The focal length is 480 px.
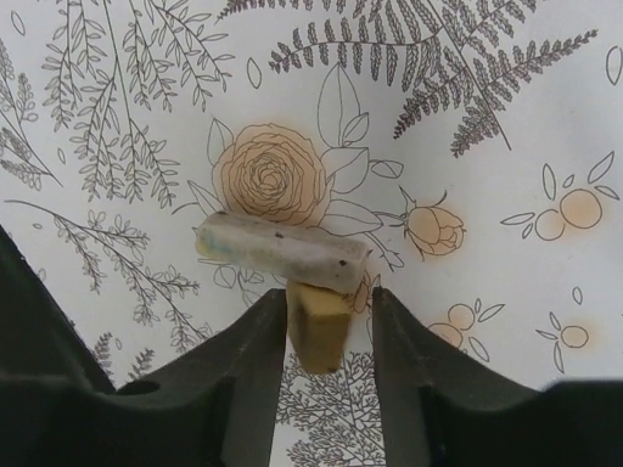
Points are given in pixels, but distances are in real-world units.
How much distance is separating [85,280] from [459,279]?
148 millimetres

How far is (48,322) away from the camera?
21.2cm

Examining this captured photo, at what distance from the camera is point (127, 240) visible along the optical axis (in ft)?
0.615

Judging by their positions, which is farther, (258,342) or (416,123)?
(416,123)

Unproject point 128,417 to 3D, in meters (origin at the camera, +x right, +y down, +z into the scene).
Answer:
(-0.013, 0.013, 0.035)

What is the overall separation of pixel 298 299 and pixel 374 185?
44 millimetres

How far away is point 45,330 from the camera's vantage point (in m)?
0.213

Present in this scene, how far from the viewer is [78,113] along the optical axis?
177 millimetres

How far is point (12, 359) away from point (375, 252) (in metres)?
0.179

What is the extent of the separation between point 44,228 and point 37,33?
0.241ft

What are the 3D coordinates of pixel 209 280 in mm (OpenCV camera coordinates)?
(-38, 18, 183)

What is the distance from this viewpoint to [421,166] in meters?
0.149

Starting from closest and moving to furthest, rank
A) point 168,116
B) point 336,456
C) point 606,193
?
1. point 606,193
2. point 168,116
3. point 336,456

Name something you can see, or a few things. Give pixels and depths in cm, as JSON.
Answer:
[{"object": "grey-white stick", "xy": [281, 252], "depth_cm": 15.0}]

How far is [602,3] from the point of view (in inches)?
4.88

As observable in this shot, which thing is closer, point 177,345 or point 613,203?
point 613,203

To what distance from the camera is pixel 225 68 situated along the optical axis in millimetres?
157

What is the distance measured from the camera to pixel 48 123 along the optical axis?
0.182 metres
